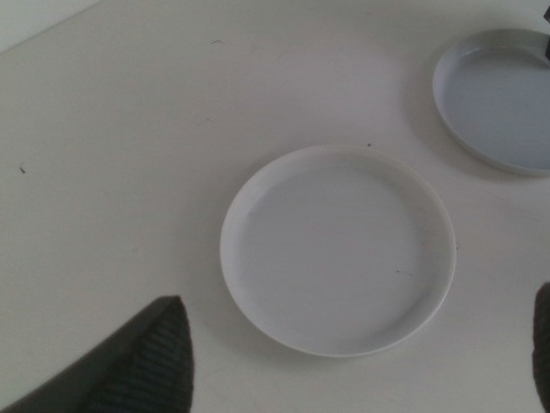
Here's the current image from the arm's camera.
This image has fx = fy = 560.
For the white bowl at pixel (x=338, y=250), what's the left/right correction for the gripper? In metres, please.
0.011 meters to the left
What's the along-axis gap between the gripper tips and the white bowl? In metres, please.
around 0.327 meters
